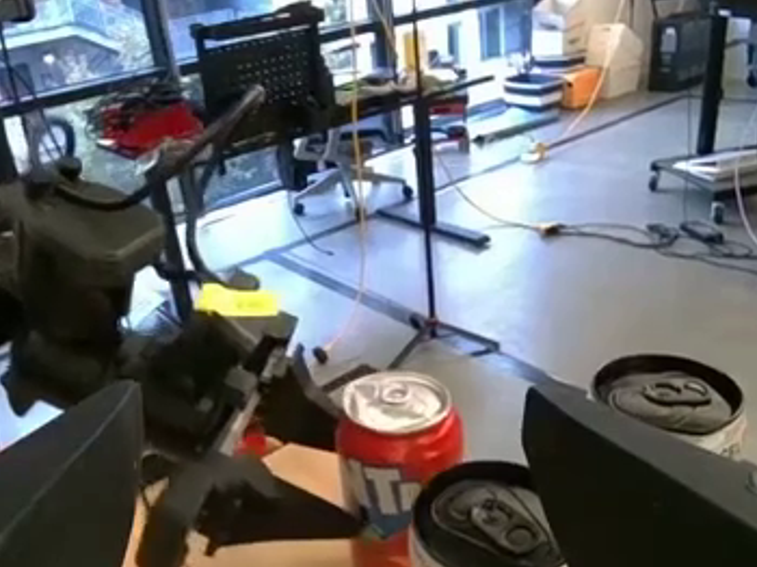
Q: Suppose the robot spins its wrist half a turn around the camera's viewing axis. Would the red can near column 399, row 433 then appear left or right of the white can near column 658, row 388?
A: Right.
Q: If an object at the centre and the white can near column 658, row 388 were listed from right to left, would the white can near column 658, row 388 be listed after or before the centre object?
A: Before.
Q: From the camera's point of view, which way should the gripper move to reach the red can near column 399, row 433, right or left?
A: Right.
